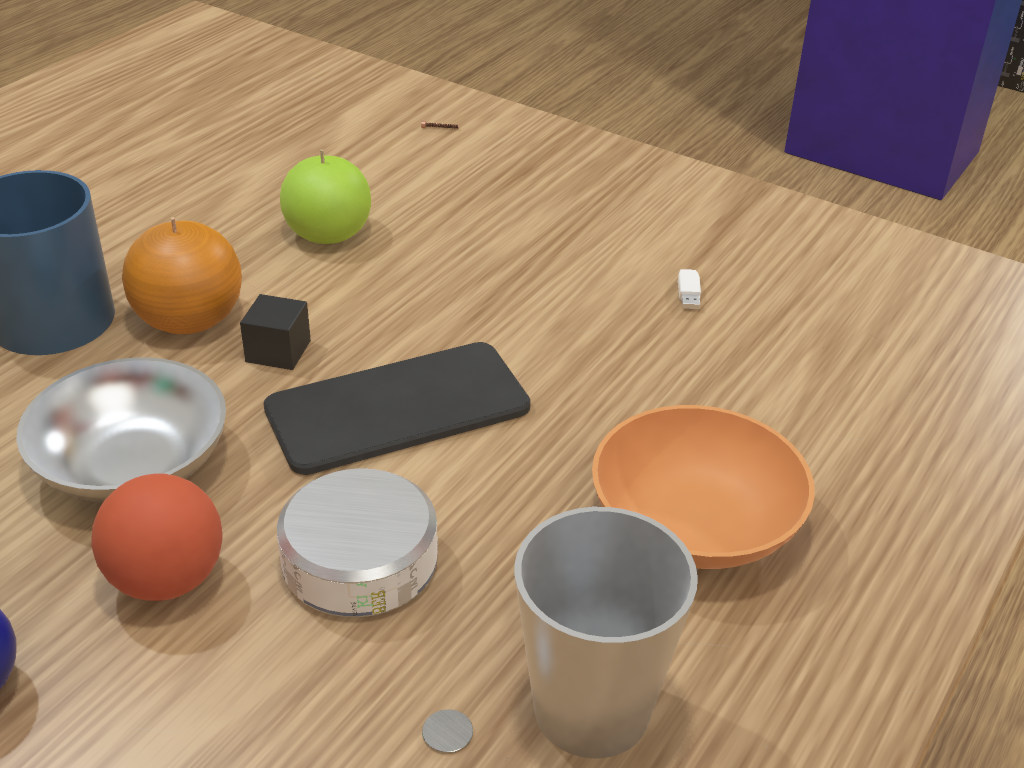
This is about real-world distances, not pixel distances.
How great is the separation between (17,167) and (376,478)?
0.512 m

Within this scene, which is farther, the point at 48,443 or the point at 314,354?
the point at 314,354

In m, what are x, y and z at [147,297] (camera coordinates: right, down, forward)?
(-0.234, -0.056, 0.819)

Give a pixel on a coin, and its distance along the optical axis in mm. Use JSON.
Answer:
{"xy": [447, 731], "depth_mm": 616}

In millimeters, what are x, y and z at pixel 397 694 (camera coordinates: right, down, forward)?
(-57, 154, 635)

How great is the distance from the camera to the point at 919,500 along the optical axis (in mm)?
752

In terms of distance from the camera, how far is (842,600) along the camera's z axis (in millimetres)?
690

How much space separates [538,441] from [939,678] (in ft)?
0.879

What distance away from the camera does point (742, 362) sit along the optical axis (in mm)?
851

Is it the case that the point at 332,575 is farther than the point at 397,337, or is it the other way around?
the point at 397,337

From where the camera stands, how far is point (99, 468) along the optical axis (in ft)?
2.464

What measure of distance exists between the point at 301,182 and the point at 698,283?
292mm

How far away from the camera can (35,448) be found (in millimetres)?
737

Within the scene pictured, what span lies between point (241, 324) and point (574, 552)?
316 mm

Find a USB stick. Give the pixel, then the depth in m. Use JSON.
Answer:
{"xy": [689, 289], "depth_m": 0.900}

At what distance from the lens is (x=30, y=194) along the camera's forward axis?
0.853m

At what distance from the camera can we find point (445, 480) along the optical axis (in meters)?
0.756

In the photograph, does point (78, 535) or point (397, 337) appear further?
point (397, 337)

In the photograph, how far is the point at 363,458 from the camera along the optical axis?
0.765m
